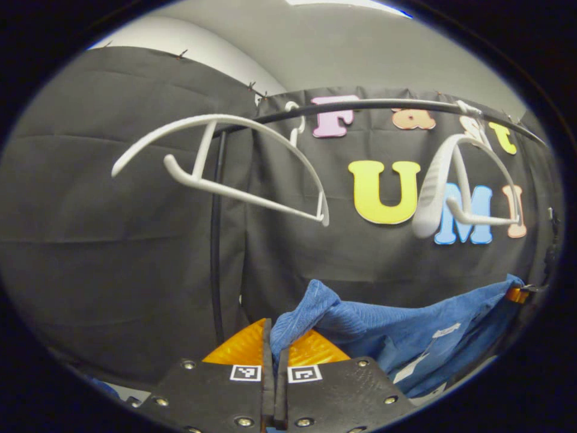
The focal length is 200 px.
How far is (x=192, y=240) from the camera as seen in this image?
709 mm

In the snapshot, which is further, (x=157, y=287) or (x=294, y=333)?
(x=157, y=287)

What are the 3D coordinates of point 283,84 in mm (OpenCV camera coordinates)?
(-35, -2239, 2230)

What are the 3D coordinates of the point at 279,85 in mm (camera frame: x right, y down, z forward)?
(-92, -2082, 2102)

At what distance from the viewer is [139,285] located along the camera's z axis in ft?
1.622

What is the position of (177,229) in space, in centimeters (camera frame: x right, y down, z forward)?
(-43.0, 5.6, 65.7)

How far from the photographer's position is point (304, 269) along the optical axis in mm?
797

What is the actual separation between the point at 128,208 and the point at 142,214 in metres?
0.059

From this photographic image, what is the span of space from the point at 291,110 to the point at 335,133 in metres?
0.755

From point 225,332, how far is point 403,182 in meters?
1.122

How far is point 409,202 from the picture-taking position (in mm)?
725

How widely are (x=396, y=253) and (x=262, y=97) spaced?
52.60 inches

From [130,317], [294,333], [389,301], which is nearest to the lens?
[294,333]

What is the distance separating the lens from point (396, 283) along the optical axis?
668 millimetres

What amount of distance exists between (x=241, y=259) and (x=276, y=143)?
2.287 feet

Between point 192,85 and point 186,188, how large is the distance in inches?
25.33

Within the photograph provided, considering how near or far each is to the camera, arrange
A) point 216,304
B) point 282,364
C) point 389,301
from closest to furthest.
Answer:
point 282,364, point 216,304, point 389,301

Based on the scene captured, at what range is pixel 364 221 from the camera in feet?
2.539

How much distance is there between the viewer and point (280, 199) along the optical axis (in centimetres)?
89.0

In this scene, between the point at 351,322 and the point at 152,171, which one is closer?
the point at 351,322

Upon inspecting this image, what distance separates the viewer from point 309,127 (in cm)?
95.6

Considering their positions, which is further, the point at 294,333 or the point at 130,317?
the point at 130,317

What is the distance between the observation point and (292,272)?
0.810m
